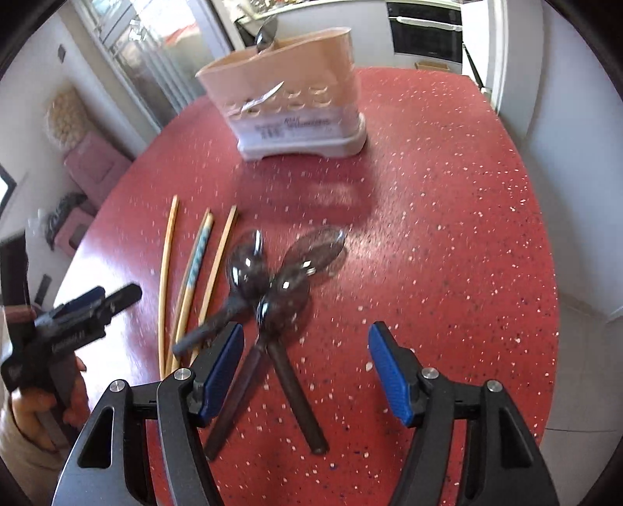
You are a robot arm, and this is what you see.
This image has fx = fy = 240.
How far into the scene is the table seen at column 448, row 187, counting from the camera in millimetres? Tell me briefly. Maybe 185 millimeters.
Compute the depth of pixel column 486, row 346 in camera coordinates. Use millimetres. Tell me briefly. Somewhere near 121 millimeters.
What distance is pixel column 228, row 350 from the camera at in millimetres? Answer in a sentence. I'd say 93 millimeters.
